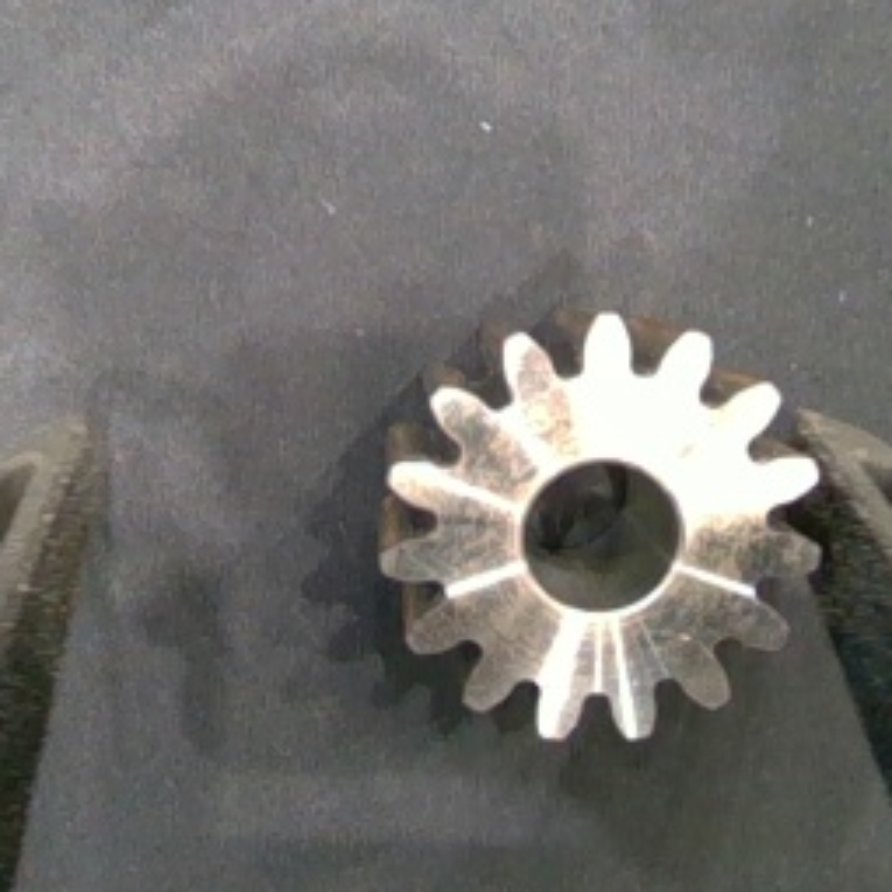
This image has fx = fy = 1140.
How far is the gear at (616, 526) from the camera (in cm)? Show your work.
Real size ~ 3.6 cm
Endpoints: (386, 526), (781, 526)
Size in the image = 781 - 386 = 395 px
Depth = focal length * real size / size in the image = 1140 * 3.6 / 395 = 10.4 cm
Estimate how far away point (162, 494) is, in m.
0.13
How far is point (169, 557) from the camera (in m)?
0.13
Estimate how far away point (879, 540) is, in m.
0.10
